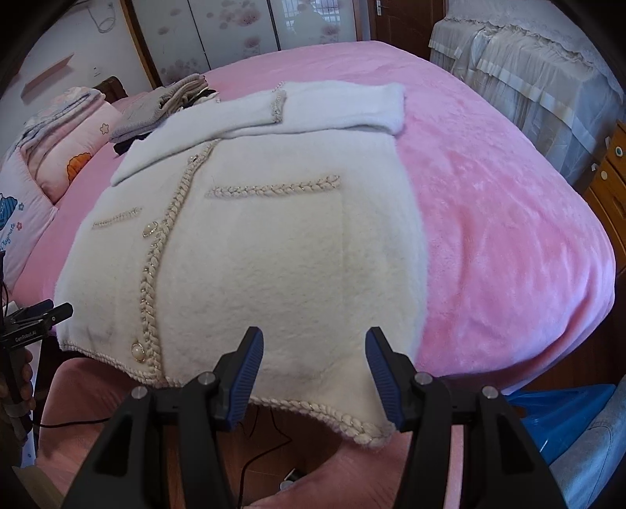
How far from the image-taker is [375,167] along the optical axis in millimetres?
218

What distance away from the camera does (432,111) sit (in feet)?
0.976

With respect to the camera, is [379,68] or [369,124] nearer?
[369,124]

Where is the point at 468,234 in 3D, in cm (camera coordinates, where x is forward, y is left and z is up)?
(17.5, -13.3, 3.0)

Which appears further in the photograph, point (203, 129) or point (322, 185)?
point (203, 129)

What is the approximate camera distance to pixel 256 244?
0.193m

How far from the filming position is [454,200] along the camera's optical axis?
0.194 m

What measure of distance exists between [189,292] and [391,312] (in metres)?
0.164

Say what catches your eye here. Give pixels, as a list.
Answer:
- covered sofa (528, 67)

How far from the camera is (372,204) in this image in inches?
7.62

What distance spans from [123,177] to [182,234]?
31.6cm

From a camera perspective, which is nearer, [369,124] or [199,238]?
[199,238]

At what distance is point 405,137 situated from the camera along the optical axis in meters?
0.259

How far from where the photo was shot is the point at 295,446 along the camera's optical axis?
49.4 cm

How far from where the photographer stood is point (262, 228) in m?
0.200

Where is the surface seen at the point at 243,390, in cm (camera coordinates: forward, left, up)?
(7.9, 2.7, -4.6)

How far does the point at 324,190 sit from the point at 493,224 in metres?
0.164

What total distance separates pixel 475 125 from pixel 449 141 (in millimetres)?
116
